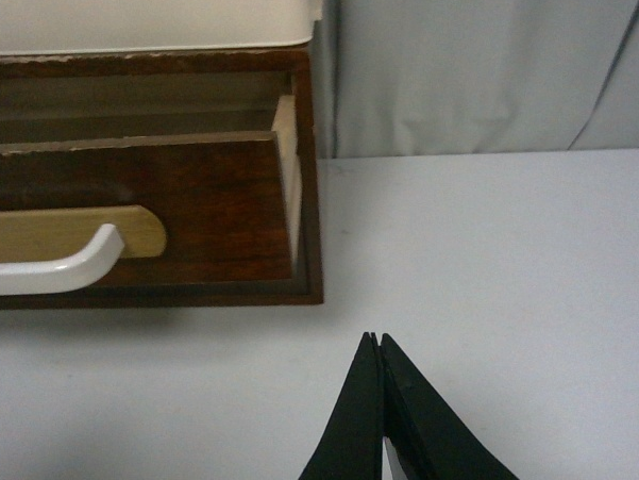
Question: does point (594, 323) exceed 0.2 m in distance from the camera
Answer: yes

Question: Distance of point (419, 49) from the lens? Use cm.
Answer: 51 cm

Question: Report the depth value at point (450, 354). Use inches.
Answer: 14 in

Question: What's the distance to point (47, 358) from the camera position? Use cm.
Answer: 35 cm

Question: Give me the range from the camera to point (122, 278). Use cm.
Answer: 22 cm

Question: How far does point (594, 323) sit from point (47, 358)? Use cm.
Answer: 47 cm

